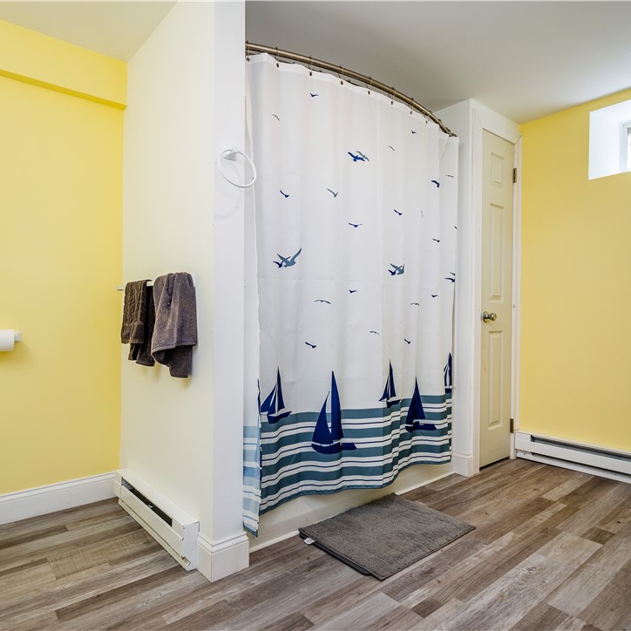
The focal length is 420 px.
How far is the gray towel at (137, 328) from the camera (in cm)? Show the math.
Edge pixels: (138, 280), (138, 364)
Physical span ≈ 36.6 cm
Span in pixels = 364 - 280 = 84 px
Depth = focal length * physical span / span in pixels = 420 * 36.6 / 84 = 183.0 cm
